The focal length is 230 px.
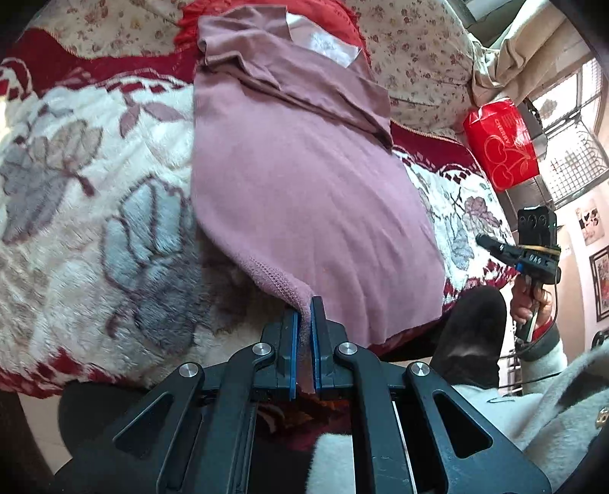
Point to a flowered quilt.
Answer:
(411,57)

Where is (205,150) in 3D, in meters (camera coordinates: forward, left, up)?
(0.167, 0.077, 0.080)

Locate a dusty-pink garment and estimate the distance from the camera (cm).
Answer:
(304, 182), 22.5 cm

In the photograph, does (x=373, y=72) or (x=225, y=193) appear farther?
(x=373, y=72)

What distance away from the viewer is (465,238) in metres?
0.463

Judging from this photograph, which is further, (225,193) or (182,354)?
(225,193)

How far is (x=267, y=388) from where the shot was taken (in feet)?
0.204

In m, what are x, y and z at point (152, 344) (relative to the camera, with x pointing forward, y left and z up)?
(0.126, 0.101, -0.065)

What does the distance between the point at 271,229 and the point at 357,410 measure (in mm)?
150

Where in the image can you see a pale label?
(324, 41)

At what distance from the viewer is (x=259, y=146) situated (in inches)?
7.98

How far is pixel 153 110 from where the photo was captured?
0.560ft

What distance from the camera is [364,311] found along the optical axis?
0.229m

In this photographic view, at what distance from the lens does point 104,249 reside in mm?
120

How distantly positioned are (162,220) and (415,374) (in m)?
0.175

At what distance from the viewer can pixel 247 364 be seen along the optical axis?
0.068 m

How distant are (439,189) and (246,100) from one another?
50.1cm

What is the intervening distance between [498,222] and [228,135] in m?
0.741

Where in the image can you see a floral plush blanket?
(95, 189)

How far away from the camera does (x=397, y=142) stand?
0.507 metres

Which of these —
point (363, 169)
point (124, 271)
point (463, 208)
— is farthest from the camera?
point (463, 208)

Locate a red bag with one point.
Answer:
(500, 144)
